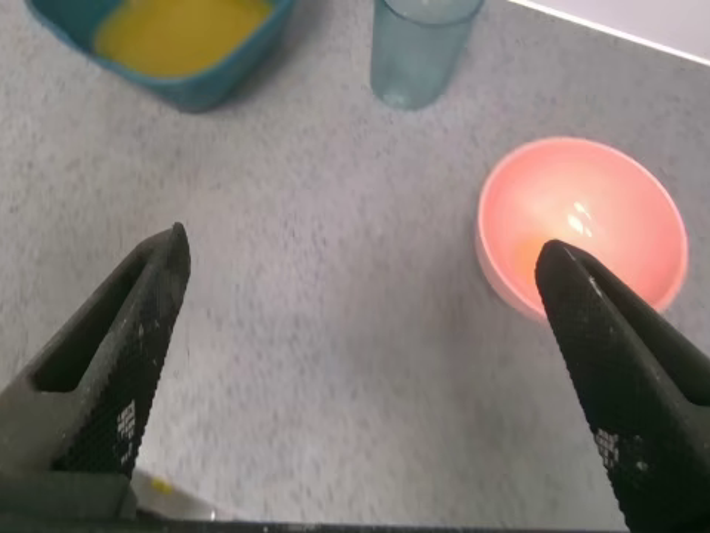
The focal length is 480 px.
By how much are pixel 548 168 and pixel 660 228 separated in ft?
0.298

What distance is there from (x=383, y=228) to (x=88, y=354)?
348mm

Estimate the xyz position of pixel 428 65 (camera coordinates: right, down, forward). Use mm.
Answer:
(60, -165, 402)

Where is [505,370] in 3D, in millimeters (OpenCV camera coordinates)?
(117, 82, 385)

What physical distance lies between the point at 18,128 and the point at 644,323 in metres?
0.516

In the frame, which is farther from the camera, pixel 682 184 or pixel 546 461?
pixel 682 184

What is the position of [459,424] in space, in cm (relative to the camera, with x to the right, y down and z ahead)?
(7.8, 11.9, 36.8)

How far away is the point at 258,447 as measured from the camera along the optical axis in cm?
35.1

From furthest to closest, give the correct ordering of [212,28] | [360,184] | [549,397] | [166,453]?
[212,28] → [360,184] → [549,397] → [166,453]

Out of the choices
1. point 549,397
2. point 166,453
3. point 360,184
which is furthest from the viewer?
point 360,184

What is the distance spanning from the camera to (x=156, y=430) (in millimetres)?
349

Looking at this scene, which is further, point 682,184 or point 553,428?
point 682,184

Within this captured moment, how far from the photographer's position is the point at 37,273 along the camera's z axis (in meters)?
0.382

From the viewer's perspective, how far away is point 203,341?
37.4cm

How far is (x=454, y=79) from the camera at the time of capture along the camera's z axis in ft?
1.569

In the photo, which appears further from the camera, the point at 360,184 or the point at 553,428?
the point at 360,184

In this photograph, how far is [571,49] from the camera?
0.501m

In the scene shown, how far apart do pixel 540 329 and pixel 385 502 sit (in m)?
0.183

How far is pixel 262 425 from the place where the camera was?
0.356 meters

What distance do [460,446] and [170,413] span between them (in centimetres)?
22.0

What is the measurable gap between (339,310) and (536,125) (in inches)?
10.27

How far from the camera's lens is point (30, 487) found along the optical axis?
0.191 ft

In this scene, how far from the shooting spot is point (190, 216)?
40.9 centimetres
